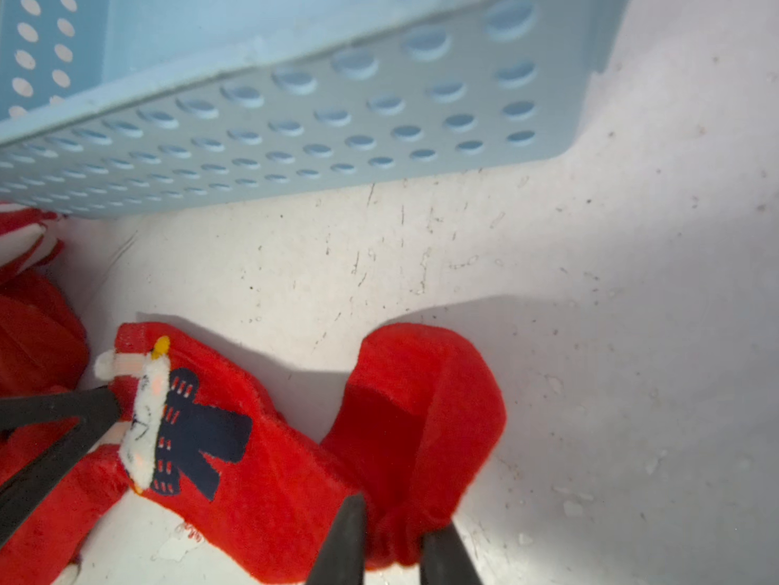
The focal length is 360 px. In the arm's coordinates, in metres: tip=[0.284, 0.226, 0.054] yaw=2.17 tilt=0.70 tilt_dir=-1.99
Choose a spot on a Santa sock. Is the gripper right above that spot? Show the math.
Santa sock: at (213, 456)
Going straight down, the gripper lands at: (390, 513)
Error right in the image ≈ -0.098 m
Error up in the image ≈ -0.003 m
Image right, in the arm's axes = (cos(yaw), sin(yaw)) = (cos(2.17), sin(2.17)) = (-0.564, 0.826)
Image up, in the arm's axes = (-sin(yaw), cos(yaw)) = (-0.826, -0.564)
Move = error right · image right + error up · image up = -0.098 · (-0.564, 0.826) + (-0.003) · (-0.826, -0.564) = (0.058, -0.079) m
Target = tip + move = (0.284, 0.226) + (0.058, -0.079) = (0.342, 0.147) m
Length of the move = √(0.058² + (-0.079)²) = 0.098 m
Lined up (within 0.02 m)? 0.098 ≥ 0.02, so no
